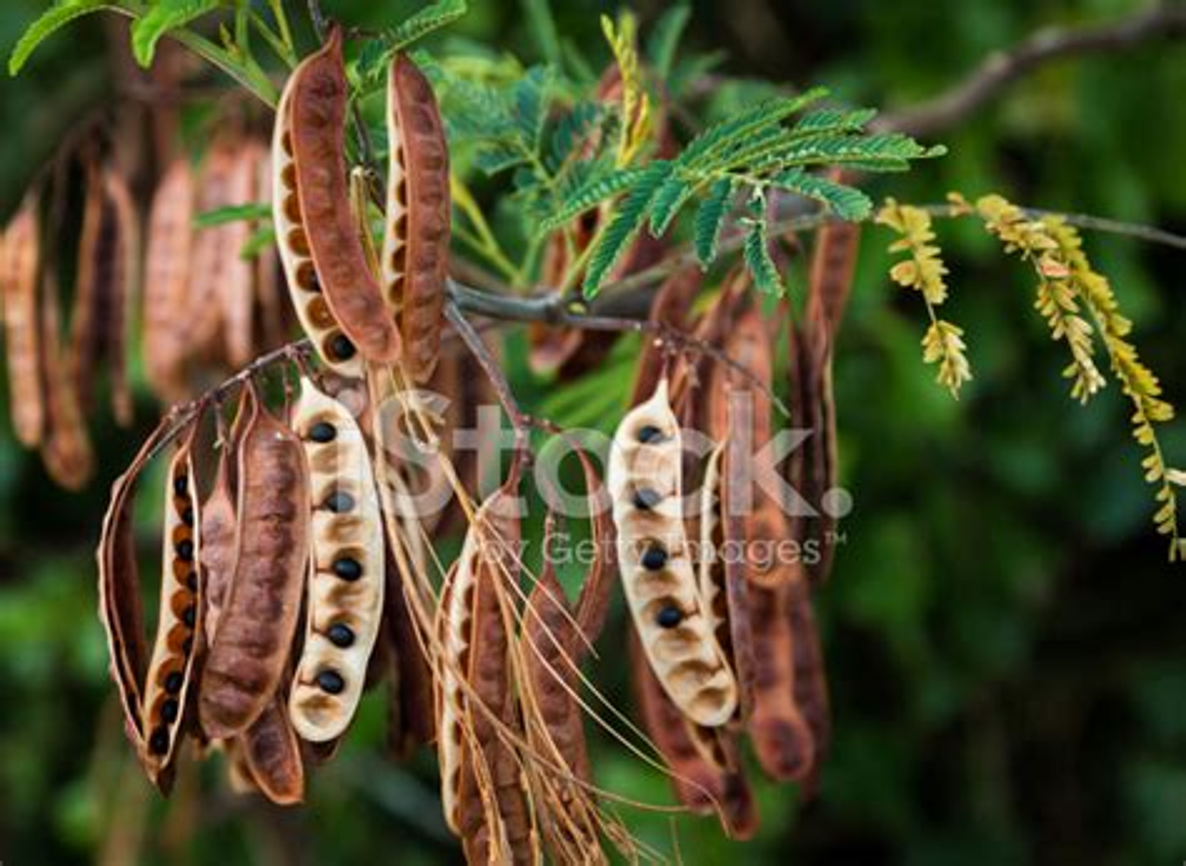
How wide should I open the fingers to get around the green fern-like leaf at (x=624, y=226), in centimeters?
About 0.6 cm.
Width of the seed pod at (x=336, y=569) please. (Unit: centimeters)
About 1.5 cm.
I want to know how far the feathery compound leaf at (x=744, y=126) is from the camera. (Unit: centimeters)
About 58.9 cm.
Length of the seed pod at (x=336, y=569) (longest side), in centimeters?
About 7.2 cm.
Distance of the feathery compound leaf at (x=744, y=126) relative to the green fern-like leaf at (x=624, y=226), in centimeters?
About 3.5 cm.
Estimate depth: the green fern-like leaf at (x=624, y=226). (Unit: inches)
About 23.2 in.
